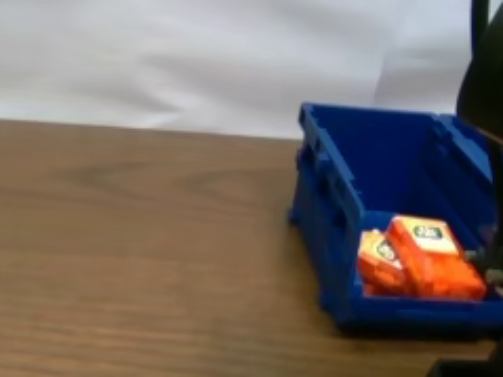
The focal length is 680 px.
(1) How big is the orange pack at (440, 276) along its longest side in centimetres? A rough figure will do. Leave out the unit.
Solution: 6
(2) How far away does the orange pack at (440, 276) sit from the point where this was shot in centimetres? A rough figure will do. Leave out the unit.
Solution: 38
